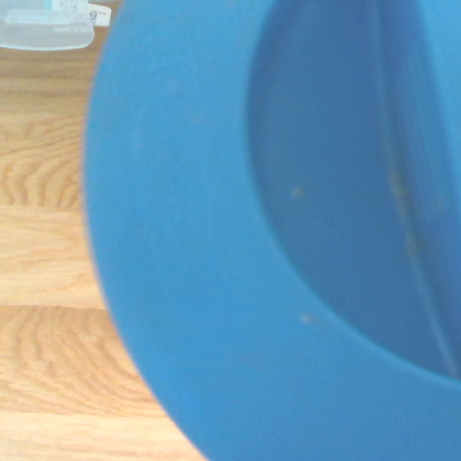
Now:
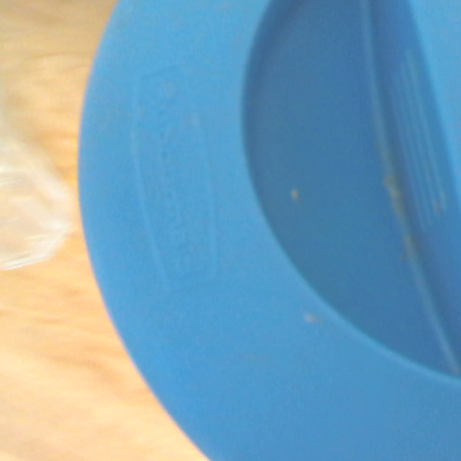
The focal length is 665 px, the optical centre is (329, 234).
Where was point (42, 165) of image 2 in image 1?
out of view
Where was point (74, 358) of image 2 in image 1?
out of view
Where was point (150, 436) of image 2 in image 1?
out of view
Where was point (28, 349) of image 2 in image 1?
out of view
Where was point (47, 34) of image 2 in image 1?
out of view
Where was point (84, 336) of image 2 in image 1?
out of view
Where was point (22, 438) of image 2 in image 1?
out of view
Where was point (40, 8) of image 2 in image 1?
out of view
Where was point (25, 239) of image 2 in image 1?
out of view
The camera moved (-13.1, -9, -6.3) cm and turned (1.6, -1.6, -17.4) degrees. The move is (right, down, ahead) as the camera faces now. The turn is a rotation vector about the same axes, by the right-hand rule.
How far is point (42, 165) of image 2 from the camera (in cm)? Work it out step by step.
In image 1: out of view, so can't triangulate
Depth: about 39.9 cm
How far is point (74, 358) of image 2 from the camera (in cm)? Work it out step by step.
In image 1: out of view, so can't triangulate
Depth: about 39.0 cm
